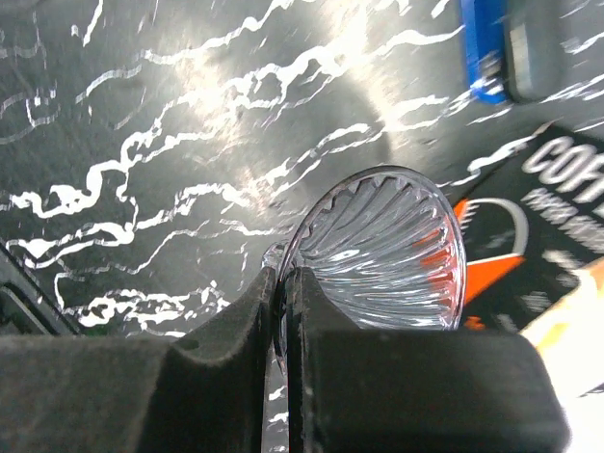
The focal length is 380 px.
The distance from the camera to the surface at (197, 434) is 0.045 m.
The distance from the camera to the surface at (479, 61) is 0.238 m.
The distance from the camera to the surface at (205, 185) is 0.289 m.
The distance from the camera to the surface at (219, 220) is 0.302 m.
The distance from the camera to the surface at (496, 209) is 0.250 m.
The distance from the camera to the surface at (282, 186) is 0.288 m.
